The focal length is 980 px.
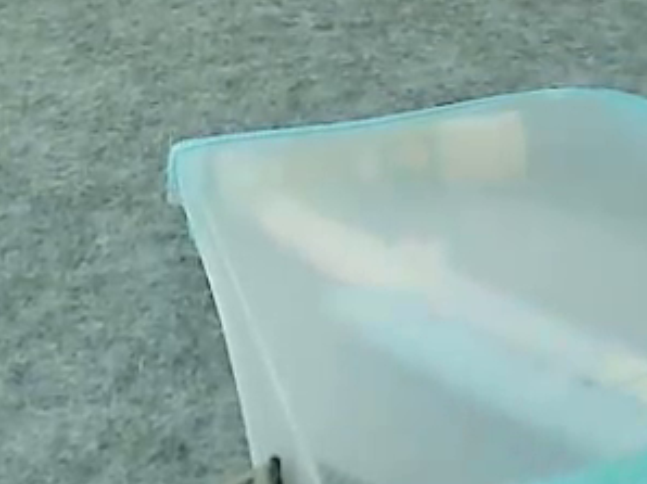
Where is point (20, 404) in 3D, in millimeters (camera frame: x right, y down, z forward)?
(-72, 39, 238)

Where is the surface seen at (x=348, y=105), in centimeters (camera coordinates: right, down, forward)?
(0.8, -4.1, 30.0)

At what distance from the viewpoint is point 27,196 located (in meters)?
0.29

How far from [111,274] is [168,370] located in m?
0.04

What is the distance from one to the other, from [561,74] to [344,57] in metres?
0.07

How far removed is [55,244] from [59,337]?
0.03 m

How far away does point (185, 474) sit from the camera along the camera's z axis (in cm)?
21.8

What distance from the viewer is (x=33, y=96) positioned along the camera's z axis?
320 millimetres

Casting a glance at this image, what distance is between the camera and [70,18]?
34.7 centimetres

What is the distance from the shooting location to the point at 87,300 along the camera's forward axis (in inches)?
10.15

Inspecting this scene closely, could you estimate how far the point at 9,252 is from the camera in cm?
27.3

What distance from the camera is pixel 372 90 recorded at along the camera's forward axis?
30.4 centimetres

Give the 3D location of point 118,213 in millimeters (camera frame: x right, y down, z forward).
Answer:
(-57, -8, 279)

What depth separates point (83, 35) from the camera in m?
0.34

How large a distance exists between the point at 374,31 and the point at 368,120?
46 millimetres

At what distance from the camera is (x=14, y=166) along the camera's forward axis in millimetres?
298
